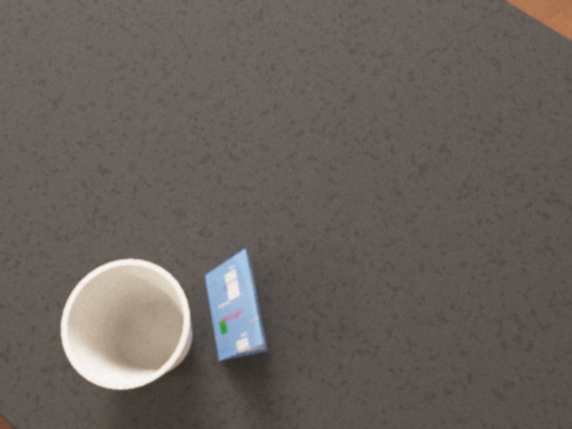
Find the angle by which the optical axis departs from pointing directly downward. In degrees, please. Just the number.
17

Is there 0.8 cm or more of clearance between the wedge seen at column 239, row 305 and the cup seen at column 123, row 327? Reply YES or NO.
YES

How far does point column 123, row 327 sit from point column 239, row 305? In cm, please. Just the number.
10.3

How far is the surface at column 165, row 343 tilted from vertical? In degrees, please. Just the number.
90

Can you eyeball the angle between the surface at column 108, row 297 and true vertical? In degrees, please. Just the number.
9

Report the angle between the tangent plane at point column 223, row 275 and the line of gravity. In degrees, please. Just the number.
33

